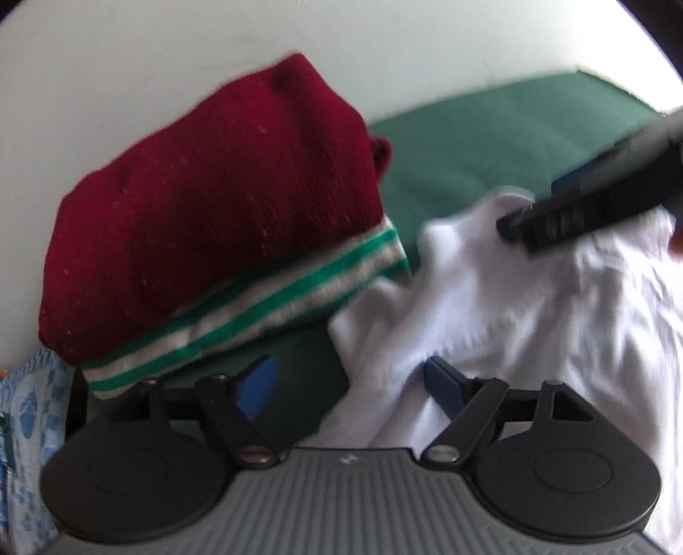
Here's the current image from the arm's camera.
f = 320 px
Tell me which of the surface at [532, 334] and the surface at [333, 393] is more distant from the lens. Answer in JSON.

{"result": "surface at [333, 393]"}

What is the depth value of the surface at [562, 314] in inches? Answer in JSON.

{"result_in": 5.3}

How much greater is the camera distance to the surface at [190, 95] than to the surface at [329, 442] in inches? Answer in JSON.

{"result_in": 4.5}

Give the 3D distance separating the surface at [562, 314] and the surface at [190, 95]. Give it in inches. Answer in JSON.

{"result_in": 13.8}

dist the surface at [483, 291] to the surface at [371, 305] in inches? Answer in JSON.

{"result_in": 2.4}

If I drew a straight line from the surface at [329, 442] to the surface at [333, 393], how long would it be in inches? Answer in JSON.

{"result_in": 1.3}

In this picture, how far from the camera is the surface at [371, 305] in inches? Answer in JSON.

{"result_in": 6.6}

